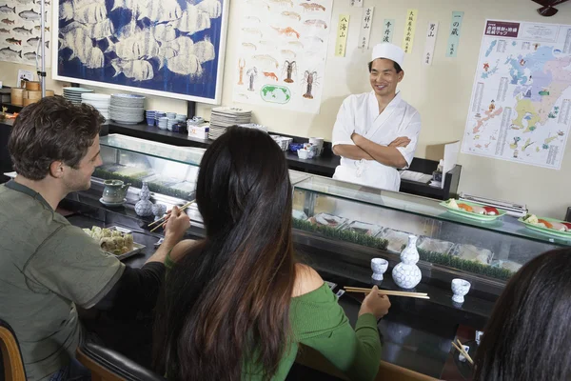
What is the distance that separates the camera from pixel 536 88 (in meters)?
3.53

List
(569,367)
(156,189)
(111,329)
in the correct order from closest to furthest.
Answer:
1. (569,367)
2. (111,329)
3. (156,189)

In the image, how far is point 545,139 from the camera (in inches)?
141

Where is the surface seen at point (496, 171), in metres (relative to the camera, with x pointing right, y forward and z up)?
(1.61, 3.77, 0.14)

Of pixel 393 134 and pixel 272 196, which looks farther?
pixel 393 134

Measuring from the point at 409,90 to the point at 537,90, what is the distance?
906 mm

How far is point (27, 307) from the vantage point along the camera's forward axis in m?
1.37

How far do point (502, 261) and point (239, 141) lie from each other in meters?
1.21

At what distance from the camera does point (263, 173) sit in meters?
1.11

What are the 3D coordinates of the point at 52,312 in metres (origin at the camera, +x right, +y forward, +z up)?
(-0.67, 1.42, -0.35)

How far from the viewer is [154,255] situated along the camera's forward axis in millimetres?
1729

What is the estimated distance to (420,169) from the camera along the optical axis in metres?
3.96

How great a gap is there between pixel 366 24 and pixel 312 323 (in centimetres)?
329

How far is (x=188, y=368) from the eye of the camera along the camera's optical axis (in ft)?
3.76

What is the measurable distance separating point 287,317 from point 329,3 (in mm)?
3481

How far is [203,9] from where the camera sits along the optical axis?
178 inches

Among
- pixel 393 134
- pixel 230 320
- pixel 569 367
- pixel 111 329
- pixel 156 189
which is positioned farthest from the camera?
pixel 393 134

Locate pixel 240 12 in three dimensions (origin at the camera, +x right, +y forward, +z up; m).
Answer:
(-0.41, 4.44, 1.60)

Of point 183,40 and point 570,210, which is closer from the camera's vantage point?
point 570,210

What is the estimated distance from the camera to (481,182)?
3.82 meters

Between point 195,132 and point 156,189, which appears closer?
point 156,189

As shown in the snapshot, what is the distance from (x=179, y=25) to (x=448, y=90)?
2.54m

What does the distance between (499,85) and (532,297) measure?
317 centimetres
